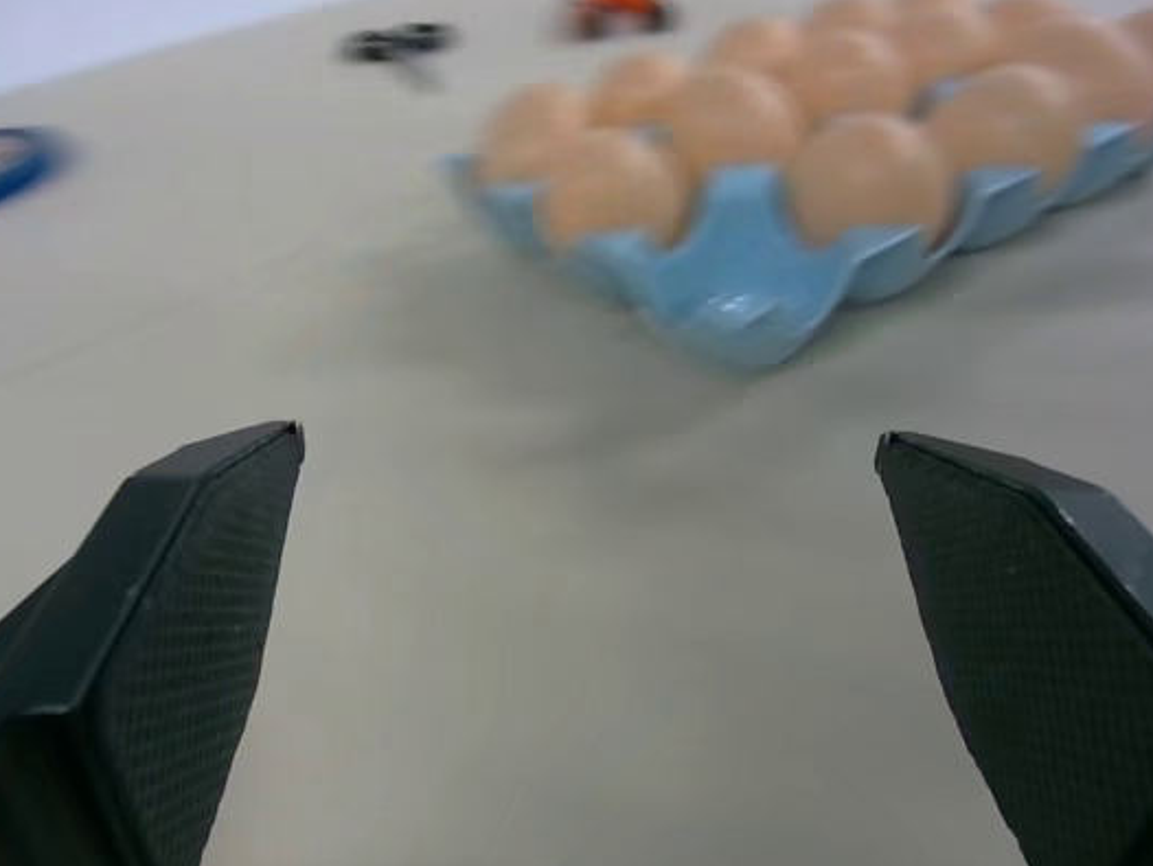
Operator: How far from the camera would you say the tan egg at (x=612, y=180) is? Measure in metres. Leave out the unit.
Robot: 0.223
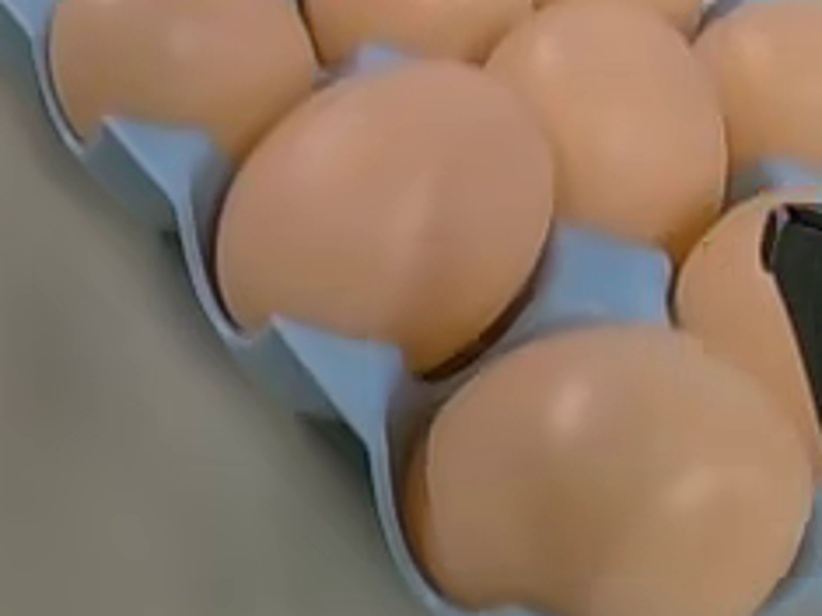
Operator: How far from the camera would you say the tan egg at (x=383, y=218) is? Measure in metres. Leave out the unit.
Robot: 0.190
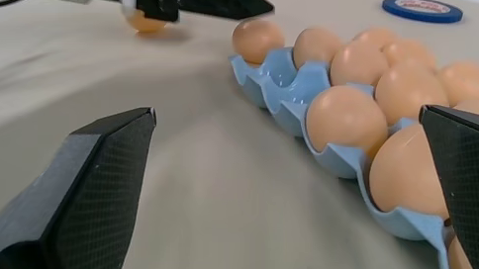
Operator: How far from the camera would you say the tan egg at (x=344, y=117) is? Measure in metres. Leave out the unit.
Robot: 0.199
